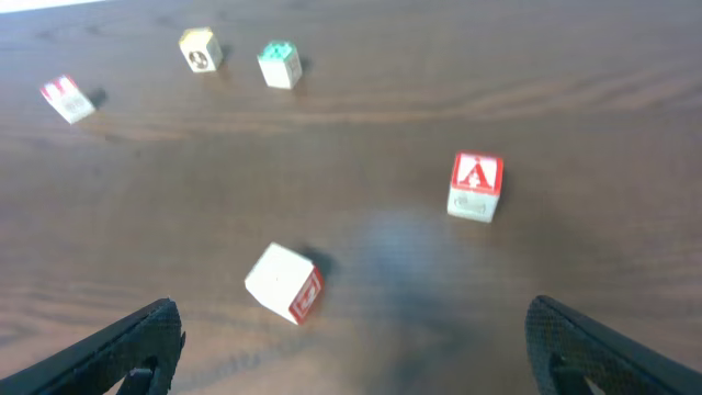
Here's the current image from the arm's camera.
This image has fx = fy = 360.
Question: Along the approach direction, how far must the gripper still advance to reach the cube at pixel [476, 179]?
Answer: That'd be 137 mm.

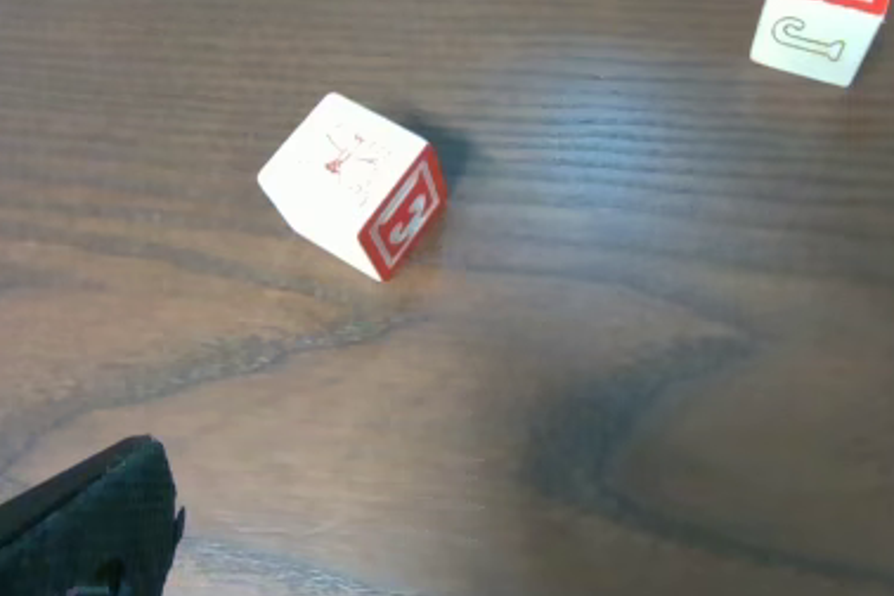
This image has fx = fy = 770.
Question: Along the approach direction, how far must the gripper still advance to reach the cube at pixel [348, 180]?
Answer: That'd be 94 mm.

